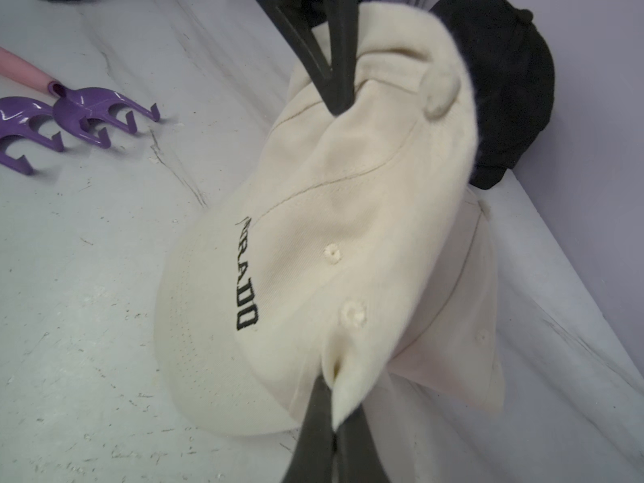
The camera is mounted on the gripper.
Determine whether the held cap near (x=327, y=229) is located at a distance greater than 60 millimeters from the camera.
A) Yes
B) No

A

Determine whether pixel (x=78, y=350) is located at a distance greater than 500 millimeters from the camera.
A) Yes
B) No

B

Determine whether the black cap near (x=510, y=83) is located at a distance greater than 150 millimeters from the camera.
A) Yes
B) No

A

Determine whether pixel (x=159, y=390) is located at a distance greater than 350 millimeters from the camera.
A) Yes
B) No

B

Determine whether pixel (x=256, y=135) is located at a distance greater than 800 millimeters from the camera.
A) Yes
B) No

B

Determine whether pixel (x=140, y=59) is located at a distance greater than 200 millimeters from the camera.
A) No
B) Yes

B

